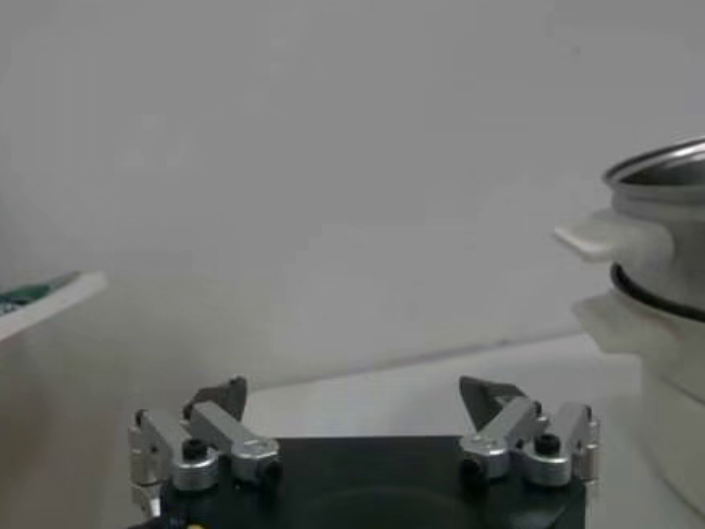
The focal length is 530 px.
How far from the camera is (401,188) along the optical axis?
644 millimetres

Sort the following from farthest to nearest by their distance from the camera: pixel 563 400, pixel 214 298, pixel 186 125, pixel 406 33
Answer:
pixel 214 298 > pixel 186 125 > pixel 406 33 > pixel 563 400

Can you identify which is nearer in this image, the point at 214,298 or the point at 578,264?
the point at 578,264

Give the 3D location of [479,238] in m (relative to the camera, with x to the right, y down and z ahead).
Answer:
(0.152, -0.031, 0.650)

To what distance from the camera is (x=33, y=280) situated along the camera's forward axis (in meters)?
0.707

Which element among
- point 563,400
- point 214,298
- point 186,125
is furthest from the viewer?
point 214,298

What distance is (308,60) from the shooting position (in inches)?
24.37

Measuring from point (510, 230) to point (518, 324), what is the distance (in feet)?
0.389

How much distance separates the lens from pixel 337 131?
24.98 inches

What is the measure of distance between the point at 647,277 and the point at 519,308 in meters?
0.338

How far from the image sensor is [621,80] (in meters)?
0.597

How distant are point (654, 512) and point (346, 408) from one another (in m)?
0.312

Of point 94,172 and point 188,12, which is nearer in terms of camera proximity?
point 188,12

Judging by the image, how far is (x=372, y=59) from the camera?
61.3 centimetres

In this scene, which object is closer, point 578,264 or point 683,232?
point 683,232

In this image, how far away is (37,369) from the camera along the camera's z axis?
2.429ft

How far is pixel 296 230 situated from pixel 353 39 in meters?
0.234

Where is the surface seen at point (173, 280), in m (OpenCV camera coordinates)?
(-0.237, 0.021, 0.693)

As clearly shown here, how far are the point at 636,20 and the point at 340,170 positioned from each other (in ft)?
1.181

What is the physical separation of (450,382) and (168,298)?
378mm

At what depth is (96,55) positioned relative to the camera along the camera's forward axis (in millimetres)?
636

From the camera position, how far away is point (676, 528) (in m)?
0.344

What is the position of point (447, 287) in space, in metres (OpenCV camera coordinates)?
(0.116, 0.028, 0.666)
